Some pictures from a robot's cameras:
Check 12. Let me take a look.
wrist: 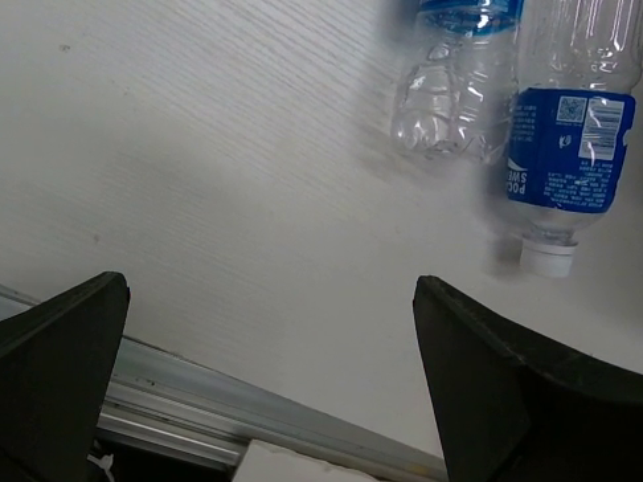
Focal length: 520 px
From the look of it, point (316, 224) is 0.323 m from the camera.
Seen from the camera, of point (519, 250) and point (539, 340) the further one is point (519, 250).
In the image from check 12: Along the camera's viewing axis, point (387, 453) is 0.379 m out.
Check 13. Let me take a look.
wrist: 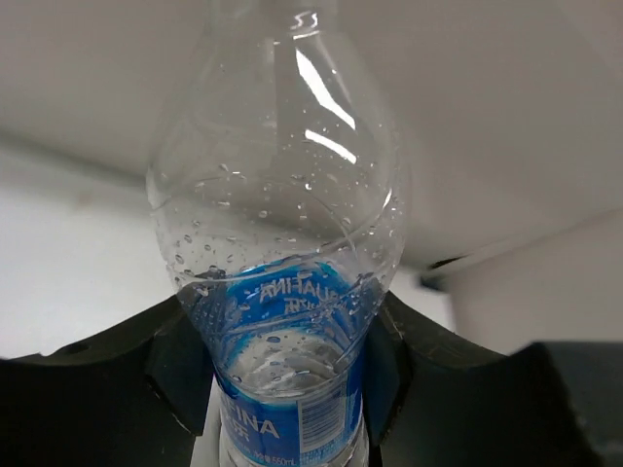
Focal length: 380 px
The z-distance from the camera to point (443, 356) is 0.067 m.
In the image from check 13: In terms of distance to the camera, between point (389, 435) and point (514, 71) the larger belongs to point (514, 71).
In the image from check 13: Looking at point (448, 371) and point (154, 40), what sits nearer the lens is point (448, 371).
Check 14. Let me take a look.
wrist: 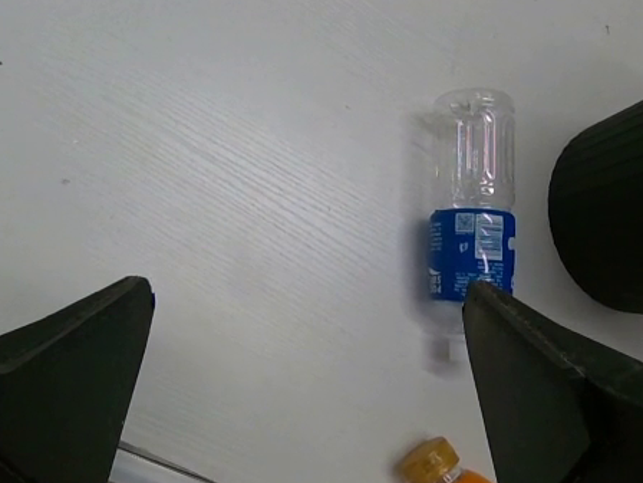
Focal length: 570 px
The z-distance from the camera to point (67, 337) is 0.105 m.
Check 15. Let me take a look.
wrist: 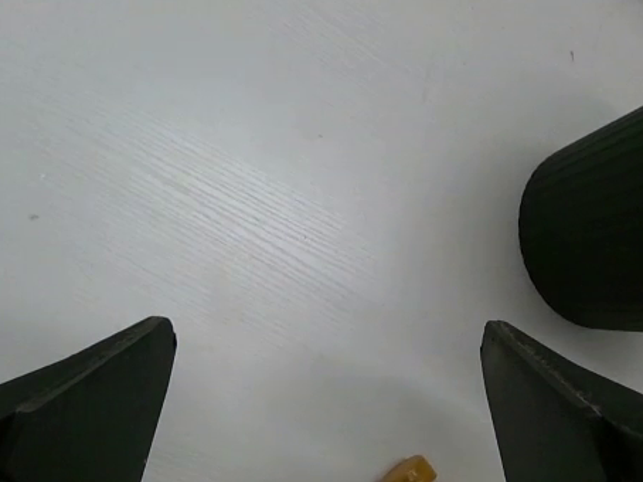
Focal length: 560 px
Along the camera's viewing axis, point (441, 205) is 0.483 m out.
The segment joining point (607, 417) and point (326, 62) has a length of 0.425 m.
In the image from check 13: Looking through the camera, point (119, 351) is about 0.072 m away.
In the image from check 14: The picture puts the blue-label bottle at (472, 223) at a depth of 0.407 m.
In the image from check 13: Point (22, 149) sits 0.503 m from the camera.
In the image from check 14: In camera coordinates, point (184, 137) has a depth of 0.405 m.
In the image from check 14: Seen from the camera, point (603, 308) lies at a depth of 0.512 m.
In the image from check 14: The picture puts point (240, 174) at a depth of 0.415 m.
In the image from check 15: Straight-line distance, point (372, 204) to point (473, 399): 0.187 m.
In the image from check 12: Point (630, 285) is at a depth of 0.412 m.
